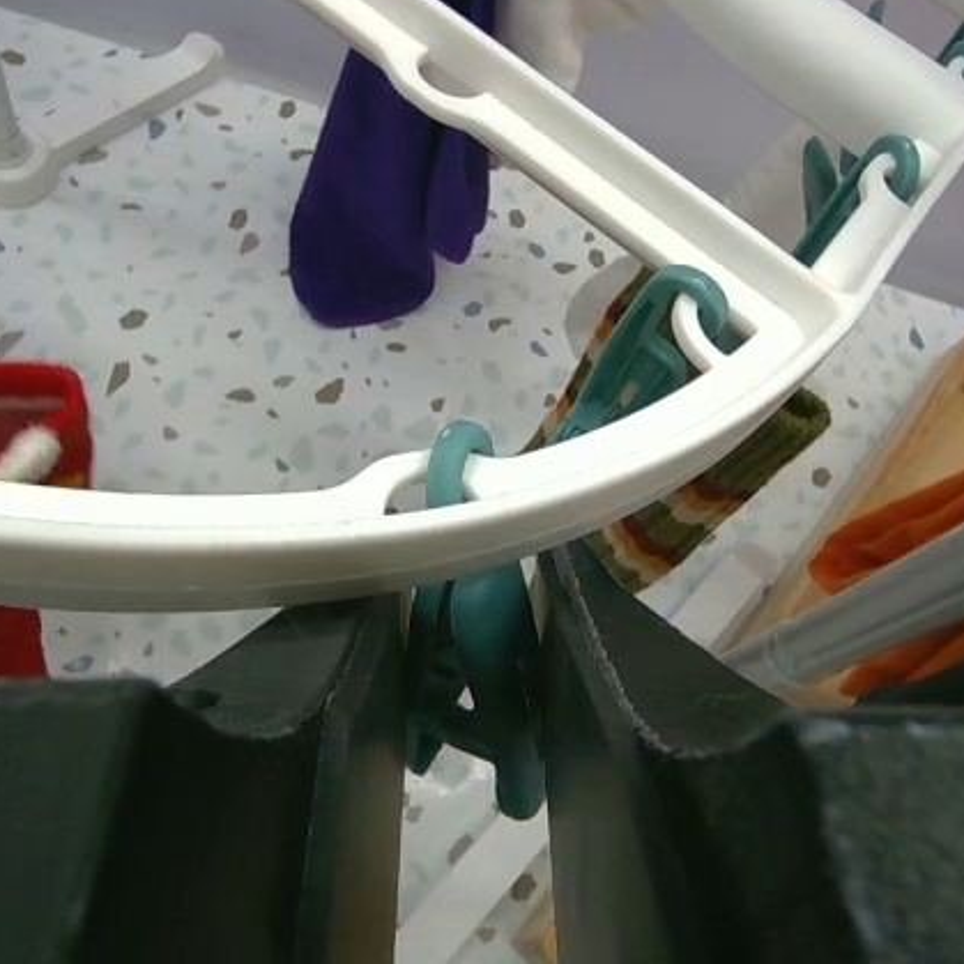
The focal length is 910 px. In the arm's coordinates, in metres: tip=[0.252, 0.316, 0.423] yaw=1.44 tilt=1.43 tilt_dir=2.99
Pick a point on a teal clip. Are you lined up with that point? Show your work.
Teal clip: pixel (472, 624)
Spot straight below the gripper: (336, 845)
Offset right in the picture ≈ -0.006 m, ignoring height (the point only appears right of the landing spot because of the viewpoint)
Offset up in the picture ≈ -0.026 m, ignoring height (the point only appears above the landing spot because of the viewpoint)
Picture right, in the arm's axes = (cos(yaw), sin(yaw)) = (cos(1.44), sin(1.44)) = (0.130, 0.991)
Picture up, in the arm's axes = (-sin(yaw), cos(yaw)) = (-0.991, 0.130)
Move = offset right × picture right + offset up × picture up = -0.006 × (0.130, 0.991) + (-0.026) × (-0.991, 0.130) = (0.025, -0.009) m
New position = tip + move = (0.252, 0.316) + (0.025, -0.009) = (0.277, 0.307) m
Length of the move = √(0.025² + (-0.009)²) = 0.027 m
Lined up (within 0.02 m)? 0.027 ≥ 0.02, so no
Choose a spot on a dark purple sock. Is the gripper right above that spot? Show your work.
Dark purple sock: pixel (396, 192)
Spot straight below the gripper: (336, 845)
Offset right in the picture ≈ -0.004 m
Offset up in the picture ≈ 0.341 m
Picture right, in the arm's axes = (cos(yaw), sin(yaw)) = (cos(1.44), sin(1.44)) = (0.130, 0.991)
Picture up, in the arm's axes = (-sin(yaw), cos(yaw)) = (-0.991, 0.130)
Move = offset right × picture right + offset up × picture up = -0.004 × (0.130, 0.991) + 0.341 × (-0.991, 0.130) = (-0.338, 0.040) m
New position = tip + move = (0.252, 0.316) + (-0.338, 0.040) = (-0.086, 0.356) m
Length of the move = √((-0.338)² + 0.040²) = 0.340 m
Lined up (within 0.02 m)? 0.340 ≥ 0.02, so no
